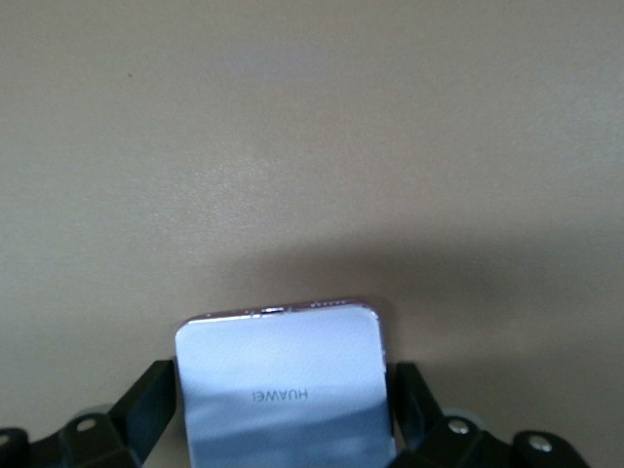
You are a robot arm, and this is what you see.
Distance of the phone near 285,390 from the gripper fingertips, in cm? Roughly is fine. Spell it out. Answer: three centimetres
